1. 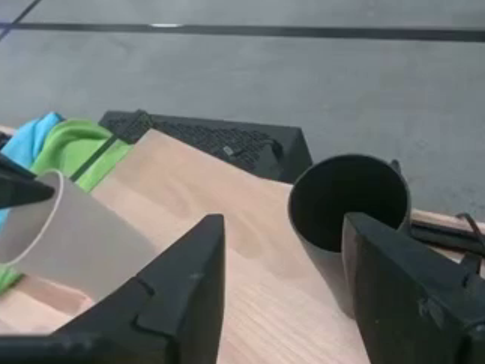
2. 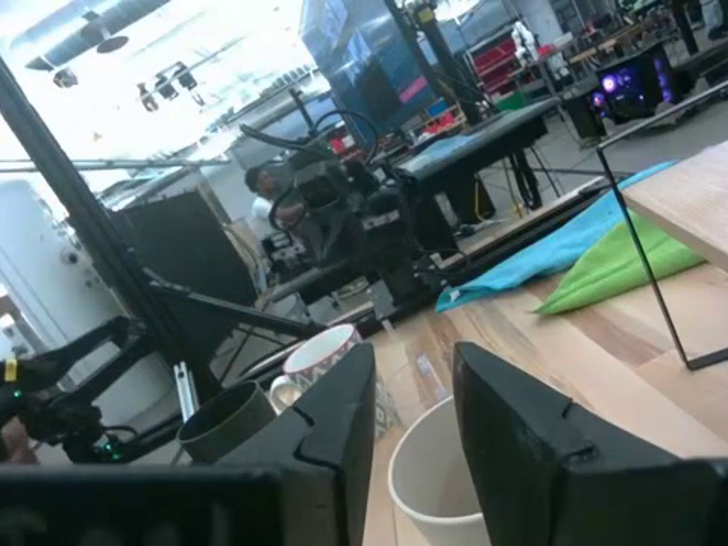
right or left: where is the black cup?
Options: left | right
left
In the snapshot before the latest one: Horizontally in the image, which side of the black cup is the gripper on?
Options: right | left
left
